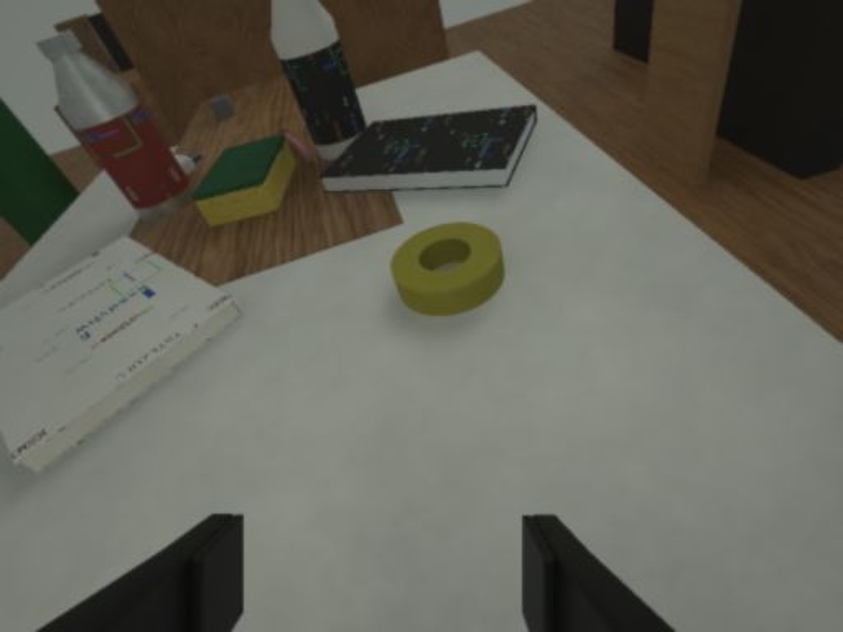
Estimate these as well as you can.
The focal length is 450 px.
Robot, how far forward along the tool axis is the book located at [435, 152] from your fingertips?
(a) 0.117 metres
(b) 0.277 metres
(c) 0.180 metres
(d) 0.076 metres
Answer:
b
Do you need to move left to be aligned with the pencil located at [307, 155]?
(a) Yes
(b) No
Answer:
a
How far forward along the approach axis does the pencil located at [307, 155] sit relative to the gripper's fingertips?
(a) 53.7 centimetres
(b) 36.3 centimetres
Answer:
b
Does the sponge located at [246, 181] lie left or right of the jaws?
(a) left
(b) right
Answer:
a
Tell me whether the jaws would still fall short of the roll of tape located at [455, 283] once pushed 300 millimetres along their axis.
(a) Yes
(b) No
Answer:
b
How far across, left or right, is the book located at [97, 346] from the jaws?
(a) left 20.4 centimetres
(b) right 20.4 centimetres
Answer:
a
